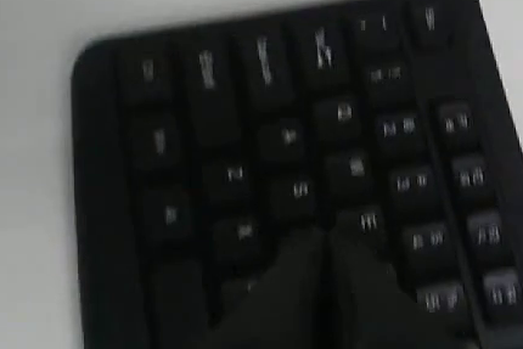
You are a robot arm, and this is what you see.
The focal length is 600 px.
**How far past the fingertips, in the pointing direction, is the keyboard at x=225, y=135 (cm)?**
7.6

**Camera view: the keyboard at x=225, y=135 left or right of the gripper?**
left

